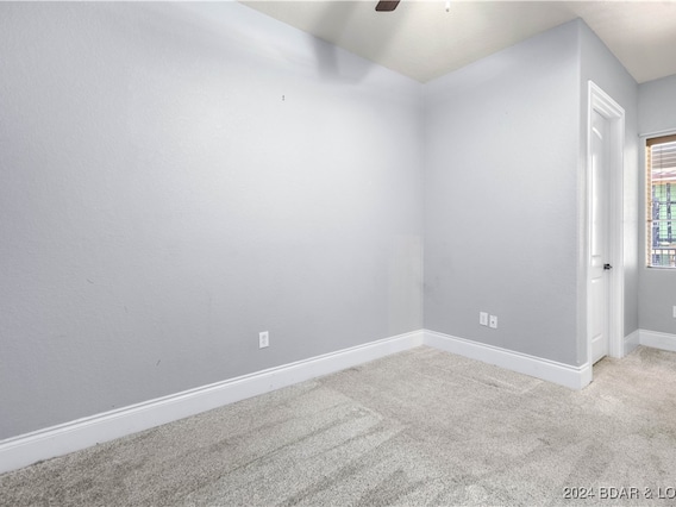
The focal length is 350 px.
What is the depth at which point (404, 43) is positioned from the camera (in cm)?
283

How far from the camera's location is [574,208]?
8.15 feet

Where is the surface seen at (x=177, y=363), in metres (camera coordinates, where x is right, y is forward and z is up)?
(-0.98, 2.18, -0.68)

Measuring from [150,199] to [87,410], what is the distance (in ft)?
3.90

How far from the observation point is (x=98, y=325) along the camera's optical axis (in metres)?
1.93

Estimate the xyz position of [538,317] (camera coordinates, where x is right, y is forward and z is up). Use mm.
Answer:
(1610, 2707, -510)

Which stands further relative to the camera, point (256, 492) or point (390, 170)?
point (390, 170)

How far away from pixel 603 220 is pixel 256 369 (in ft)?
10.9

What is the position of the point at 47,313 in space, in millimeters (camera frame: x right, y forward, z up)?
(-1457, 1804, -302)

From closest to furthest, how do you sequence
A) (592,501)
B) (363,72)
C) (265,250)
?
(592,501) → (265,250) → (363,72)

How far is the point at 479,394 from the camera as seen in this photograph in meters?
2.41

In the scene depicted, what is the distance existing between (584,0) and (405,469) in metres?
3.07

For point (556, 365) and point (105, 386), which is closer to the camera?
point (105, 386)

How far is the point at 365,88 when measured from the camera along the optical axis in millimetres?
3088

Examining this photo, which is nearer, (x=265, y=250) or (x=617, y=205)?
(x=265, y=250)

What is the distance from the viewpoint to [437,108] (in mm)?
3438

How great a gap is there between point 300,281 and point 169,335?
0.96m

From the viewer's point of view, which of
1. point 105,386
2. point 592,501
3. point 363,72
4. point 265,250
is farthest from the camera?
point 363,72

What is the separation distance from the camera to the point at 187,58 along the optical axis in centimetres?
218

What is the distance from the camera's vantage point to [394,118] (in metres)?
3.31

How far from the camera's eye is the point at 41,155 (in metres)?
1.78

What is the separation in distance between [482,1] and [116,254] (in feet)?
9.19

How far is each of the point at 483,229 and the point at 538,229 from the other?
469mm
